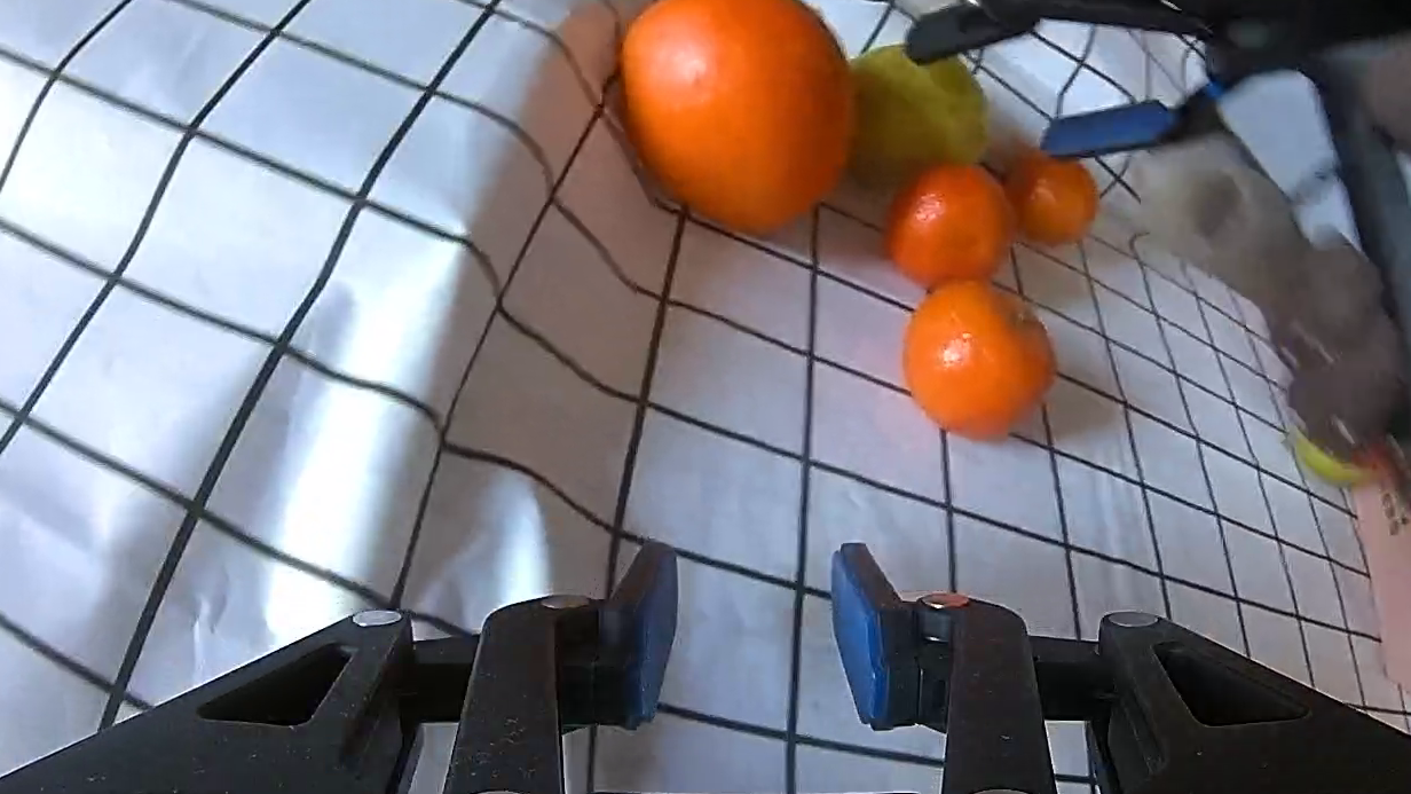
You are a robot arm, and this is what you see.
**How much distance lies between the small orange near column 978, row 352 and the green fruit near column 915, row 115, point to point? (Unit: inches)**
3.8 in

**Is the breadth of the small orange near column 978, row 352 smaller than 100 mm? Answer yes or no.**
yes

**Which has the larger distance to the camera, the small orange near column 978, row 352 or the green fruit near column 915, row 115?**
the green fruit

